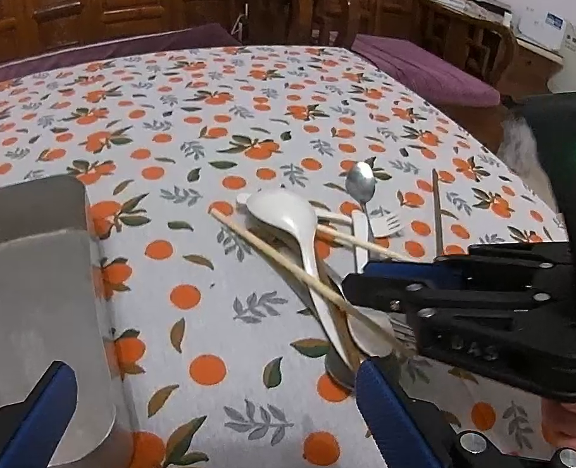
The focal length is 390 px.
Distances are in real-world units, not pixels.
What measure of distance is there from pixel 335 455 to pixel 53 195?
261mm

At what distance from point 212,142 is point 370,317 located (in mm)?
259

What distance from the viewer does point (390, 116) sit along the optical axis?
526 mm

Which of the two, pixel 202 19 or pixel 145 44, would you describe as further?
pixel 202 19

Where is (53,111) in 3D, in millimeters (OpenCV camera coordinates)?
(-305, -172, 434)

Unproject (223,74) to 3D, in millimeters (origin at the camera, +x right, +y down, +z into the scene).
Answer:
(-92, -248, 562)

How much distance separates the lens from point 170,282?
0.259 meters

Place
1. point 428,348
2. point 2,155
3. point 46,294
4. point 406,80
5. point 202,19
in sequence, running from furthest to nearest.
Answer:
1. point 202,19
2. point 406,80
3. point 2,155
4. point 46,294
5. point 428,348

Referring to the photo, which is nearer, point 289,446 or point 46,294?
point 289,446

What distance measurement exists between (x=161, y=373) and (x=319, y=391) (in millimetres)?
94

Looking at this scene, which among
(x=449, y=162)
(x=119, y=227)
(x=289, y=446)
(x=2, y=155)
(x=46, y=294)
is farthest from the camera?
(x=449, y=162)

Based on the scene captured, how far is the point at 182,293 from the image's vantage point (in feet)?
0.833

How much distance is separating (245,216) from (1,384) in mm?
225

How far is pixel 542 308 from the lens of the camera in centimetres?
12.8

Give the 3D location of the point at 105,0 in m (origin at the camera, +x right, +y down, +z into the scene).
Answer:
(-0.547, -0.775, 0.994)

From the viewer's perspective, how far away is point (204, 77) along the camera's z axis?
1.795 feet

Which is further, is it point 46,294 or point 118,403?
point 46,294

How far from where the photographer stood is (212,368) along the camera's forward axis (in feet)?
0.712

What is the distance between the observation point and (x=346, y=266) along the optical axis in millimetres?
296

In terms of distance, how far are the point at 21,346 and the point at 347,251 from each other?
0.812 ft

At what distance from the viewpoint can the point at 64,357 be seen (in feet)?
0.651

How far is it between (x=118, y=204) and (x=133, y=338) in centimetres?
13.7

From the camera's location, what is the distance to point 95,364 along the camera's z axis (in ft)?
0.659
